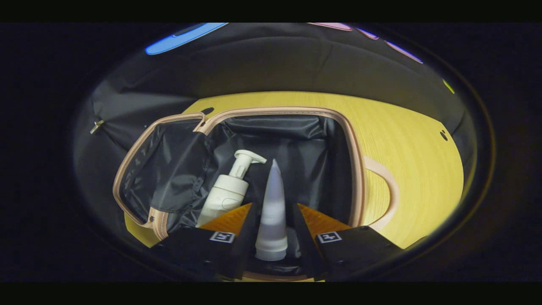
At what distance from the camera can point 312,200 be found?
0.556 ft

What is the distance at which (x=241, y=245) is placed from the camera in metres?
0.069

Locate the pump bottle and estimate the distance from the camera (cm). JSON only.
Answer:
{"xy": [226, 195], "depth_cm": 16.3}

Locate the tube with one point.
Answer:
(273, 187)

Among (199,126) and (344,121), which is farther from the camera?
(199,126)

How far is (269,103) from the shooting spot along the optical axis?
1.107 ft

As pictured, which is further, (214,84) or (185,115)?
(214,84)

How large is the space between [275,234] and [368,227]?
0.088m

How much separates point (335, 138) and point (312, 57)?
9.58 inches

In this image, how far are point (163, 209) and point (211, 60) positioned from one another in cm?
40.4

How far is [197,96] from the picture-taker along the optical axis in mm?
419

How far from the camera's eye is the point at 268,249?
4.04 inches

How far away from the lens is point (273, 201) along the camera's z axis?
0.144 meters

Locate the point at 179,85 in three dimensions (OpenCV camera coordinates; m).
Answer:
(-0.329, -0.285, 0.334)

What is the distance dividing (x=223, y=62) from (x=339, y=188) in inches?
16.21

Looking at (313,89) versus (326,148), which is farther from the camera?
(313,89)

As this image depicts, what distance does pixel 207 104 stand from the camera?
0.396 meters

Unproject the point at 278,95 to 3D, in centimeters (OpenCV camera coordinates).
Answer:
(1.9, -19.4, 35.2)

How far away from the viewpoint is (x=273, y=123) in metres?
0.218
